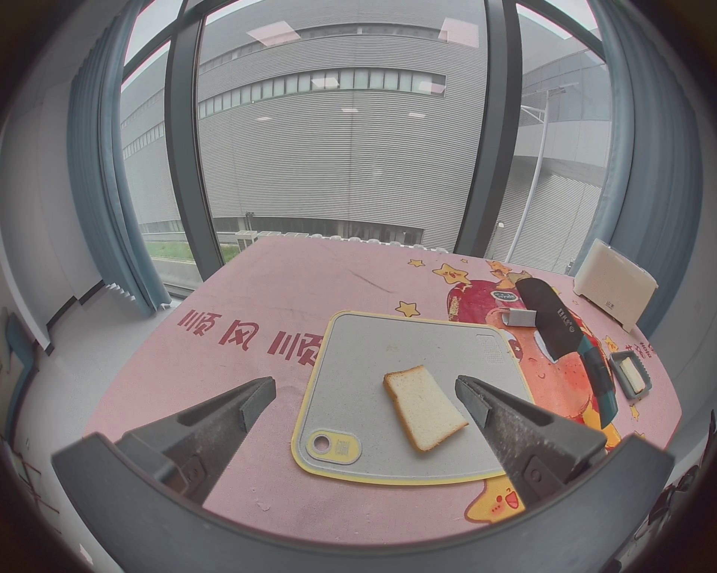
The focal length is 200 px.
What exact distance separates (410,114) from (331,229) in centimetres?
56.4

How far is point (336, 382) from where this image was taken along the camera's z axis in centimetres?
19.5

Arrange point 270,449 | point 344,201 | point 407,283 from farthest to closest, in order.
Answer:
1. point 344,201
2. point 407,283
3. point 270,449

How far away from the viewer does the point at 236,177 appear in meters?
0.76

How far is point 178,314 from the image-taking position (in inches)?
10.09

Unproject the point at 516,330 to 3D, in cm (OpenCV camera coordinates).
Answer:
(26.2, 6.7, 27.1)

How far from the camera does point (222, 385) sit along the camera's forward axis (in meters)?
0.18

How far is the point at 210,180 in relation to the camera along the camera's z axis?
79.0 centimetres

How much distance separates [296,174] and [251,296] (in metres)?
0.66

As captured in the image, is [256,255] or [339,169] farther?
[339,169]

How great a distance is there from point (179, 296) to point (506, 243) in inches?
92.79

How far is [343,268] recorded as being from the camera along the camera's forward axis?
402 mm

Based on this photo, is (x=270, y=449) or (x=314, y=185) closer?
(x=270, y=449)

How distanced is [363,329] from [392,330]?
0.127 feet

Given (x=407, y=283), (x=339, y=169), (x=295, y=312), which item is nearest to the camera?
(x=295, y=312)

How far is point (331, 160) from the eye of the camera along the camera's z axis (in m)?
0.69

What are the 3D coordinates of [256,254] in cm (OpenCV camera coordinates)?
(-24.9, -8.9, 44.3)

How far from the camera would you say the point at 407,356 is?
22.9 cm

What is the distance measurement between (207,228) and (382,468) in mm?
1318

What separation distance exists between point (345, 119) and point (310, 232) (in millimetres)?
504

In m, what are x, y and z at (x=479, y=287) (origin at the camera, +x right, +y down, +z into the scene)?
(0.251, -0.006, 0.372)

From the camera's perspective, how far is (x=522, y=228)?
69.3 centimetres

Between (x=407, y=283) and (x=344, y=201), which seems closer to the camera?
(x=407, y=283)
